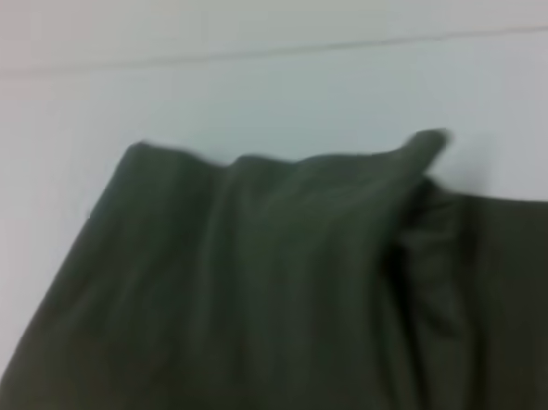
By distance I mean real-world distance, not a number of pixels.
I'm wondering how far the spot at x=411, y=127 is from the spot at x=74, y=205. About 9.9 in.
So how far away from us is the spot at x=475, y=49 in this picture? About 12.8 in.
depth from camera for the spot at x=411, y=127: About 12.4 in.
